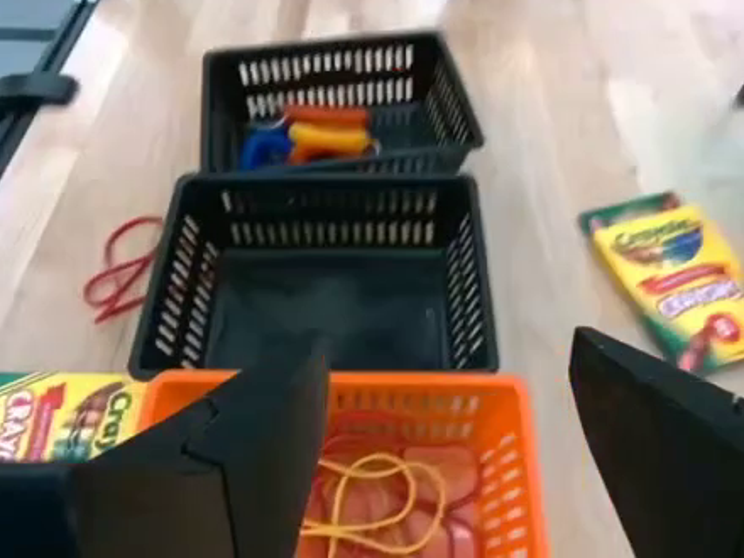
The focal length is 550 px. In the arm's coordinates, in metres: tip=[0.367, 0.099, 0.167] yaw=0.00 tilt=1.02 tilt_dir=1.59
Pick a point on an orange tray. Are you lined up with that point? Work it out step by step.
Orange tray: at (469, 408)
Going straight down, the gripper lands at: (430, 528)
Gap right in the picture ~ 0.017 m
Gap up in the picture ~ 0.039 m
Picture right, in the arm's axes = (cos(yaw), sin(yaw)) = (cos(0.00), sin(0.00)) = (1.000, 0.000)
Picture up, in the arm's axes = (-sin(yaw), cos(yaw)) = (0.000, 1.000)
Move = gap right * picture right + gap up * picture up = 0.017 * (1.000, 0.000) + 0.039 * (0.000, 1.000) = (0.017, 0.039) m
Goal = tip + move = (0.367, 0.099) + (0.017, 0.039) = (0.384, 0.138) m
Distance to move = sqrt(0.017**2 + 0.039**2) = 0.043 m
Lined up (within 0.02 m)? 0.043 >= 0.02, so no
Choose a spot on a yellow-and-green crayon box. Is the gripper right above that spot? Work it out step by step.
Yellow-and-green crayon box: at (714, 323)
Going straight down, the gripper lands at: (430, 528)
Gap right in the picture ~ 0.156 m
Gap up in the picture ~ 0.099 m
Picture right, in the arm's axes = (cos(yaw), sin(yaw)) = (cos(0.00), sin(0.00)) = (1.000, 0.000)
Picture up, in the arm's axes = (-sin(yaw), cos(yaw)) = (0.000, 1.000)
Move = gap right * picture right + gap up * picture up = 0.156 * (1.000, 0.000) + 0.099 * (0.000, 1.000) = (0.156, 0.099) m
Goal = tip + move = (0.367, 0.099) + (0.156, 0.099) = (0.523, 0.198) m
Distance to move = sqrt(0.156**2 + 0.099**2) = 0.185 m
Lined up (within 0.02 m)? 0.185 >= 0.02, so no
